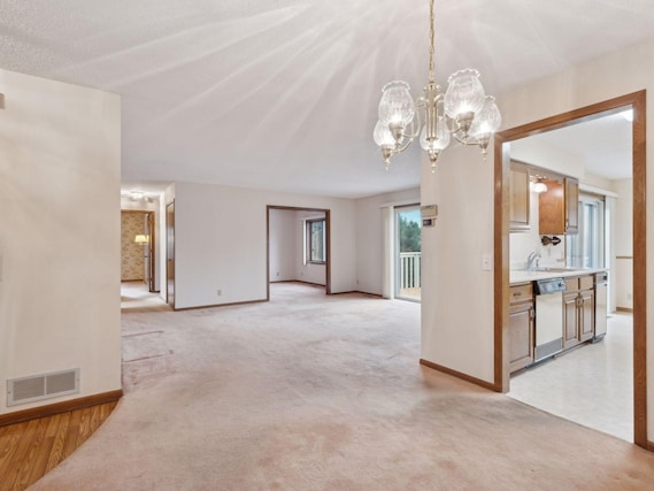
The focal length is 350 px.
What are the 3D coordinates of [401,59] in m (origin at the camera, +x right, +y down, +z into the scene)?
(0.46, -1.15, 2.17)

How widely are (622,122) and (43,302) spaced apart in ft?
16.4

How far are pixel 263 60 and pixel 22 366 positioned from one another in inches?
100.0

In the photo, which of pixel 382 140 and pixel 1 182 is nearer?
pixel 382 140

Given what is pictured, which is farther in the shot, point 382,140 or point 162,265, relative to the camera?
point 162,265

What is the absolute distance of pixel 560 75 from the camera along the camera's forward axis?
7.68ft

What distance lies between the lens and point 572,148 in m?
4.08

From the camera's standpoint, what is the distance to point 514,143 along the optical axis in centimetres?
329

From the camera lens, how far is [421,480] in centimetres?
172

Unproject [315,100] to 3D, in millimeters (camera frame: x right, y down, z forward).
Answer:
(-89, -1135, 2773)

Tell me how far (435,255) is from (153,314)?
4.67 meters

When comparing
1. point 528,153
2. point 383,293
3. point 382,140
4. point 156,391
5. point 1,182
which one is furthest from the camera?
point 383,293

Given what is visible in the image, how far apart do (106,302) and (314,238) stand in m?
7.95

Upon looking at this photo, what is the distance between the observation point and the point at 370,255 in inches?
315

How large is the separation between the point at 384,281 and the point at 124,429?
5.80 meters

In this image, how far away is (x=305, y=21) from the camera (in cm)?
179

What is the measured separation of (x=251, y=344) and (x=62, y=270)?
2089mm

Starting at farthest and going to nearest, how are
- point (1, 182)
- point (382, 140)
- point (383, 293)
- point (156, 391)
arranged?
1. point (383, 293)
2. point (156, 391)
3. point (1, 182)
4. point (382, 140)

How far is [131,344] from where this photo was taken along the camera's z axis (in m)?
4.08

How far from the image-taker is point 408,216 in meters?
8.03

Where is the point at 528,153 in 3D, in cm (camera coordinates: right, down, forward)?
(201, -92, 351)

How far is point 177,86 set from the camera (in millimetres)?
2559

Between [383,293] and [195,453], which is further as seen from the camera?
[383,293]
